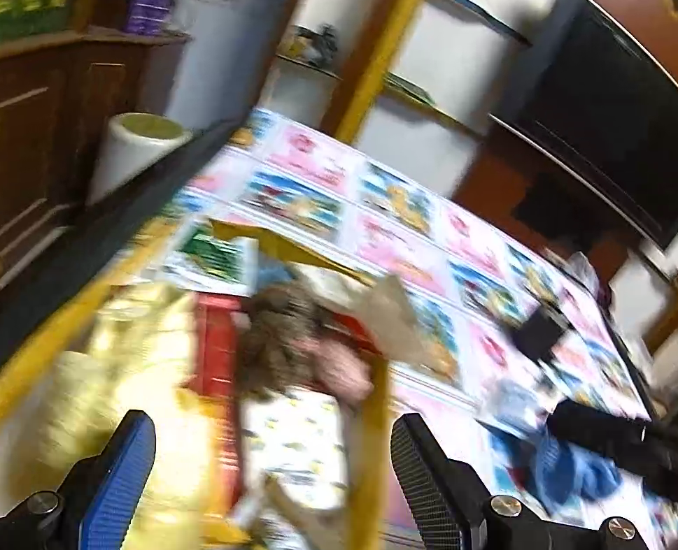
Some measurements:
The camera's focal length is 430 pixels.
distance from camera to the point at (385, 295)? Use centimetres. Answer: 25.7 cm.
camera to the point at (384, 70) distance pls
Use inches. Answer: 59.5 in.
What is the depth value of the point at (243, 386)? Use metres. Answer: 0.228 m.
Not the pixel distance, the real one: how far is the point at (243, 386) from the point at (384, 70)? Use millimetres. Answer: 1551 mm.
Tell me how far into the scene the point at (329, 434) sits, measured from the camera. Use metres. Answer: 0.229 m.
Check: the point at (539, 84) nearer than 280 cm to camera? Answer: Yes.
